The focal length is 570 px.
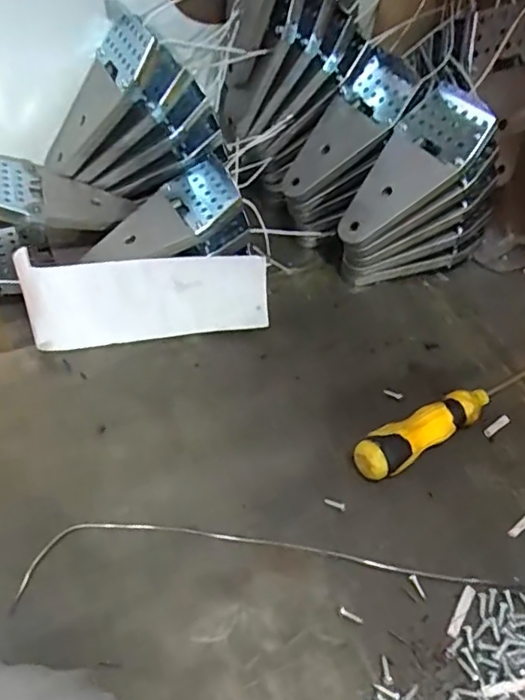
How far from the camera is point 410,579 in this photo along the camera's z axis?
12.98 inches

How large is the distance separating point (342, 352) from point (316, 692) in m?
0.247

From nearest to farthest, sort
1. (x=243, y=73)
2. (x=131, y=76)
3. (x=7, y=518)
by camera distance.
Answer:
1. (x=7, y=518)
2. (x=131, y=76)
3. (x=243, y=73)

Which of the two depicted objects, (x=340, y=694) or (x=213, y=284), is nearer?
(x=340, y=694)

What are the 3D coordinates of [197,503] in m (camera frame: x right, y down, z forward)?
(-0.040, 0.096, 0.355)

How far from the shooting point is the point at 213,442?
1.281 feet

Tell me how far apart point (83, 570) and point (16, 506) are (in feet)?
0.195

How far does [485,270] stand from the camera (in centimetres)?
55.6

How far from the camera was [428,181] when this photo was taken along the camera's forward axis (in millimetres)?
460

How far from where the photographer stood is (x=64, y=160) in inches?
18.91

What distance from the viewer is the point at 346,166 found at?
50.7cm

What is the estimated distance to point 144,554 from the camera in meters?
0.326

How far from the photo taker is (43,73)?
49.1cm

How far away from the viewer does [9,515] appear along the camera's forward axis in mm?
331

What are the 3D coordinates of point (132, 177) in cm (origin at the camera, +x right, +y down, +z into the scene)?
(-11.2, -14.9, 50.1)

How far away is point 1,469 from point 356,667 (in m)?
0.239

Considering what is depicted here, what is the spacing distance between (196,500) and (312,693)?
127 mm

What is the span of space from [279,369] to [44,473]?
184 millimetres

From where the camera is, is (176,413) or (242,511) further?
(176,413)

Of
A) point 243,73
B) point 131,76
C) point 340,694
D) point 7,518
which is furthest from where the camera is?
point 243,73

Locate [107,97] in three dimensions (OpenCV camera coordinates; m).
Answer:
(-0.120, -0.196, 0.452)

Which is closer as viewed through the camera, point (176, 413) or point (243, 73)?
point (176, 413)

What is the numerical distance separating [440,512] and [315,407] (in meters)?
0.110
